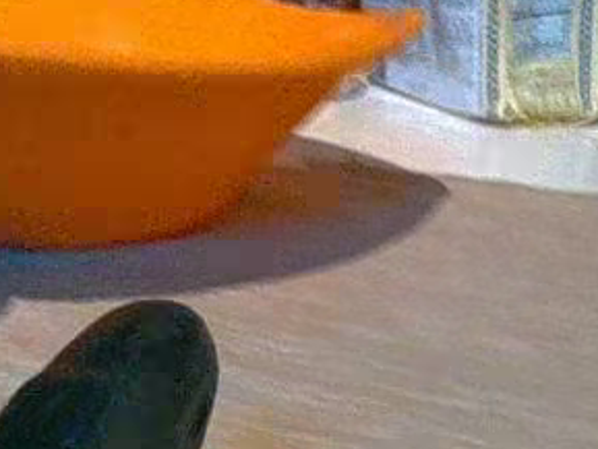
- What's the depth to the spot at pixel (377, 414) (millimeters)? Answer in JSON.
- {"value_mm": 155}
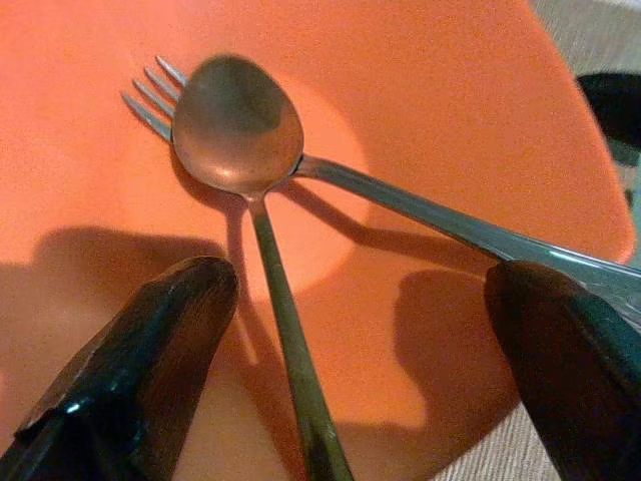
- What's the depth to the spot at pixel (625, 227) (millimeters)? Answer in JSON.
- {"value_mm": 104}
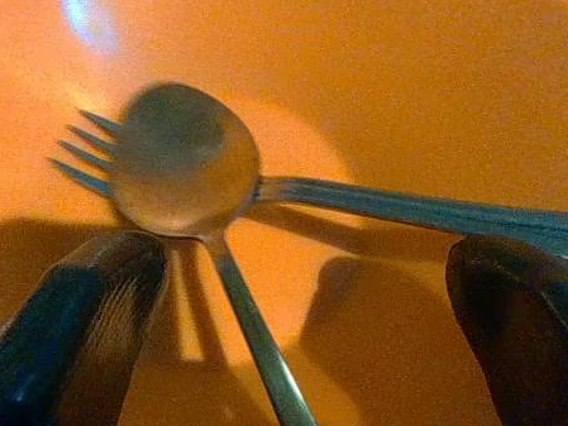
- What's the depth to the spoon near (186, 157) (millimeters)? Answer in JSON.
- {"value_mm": 140}
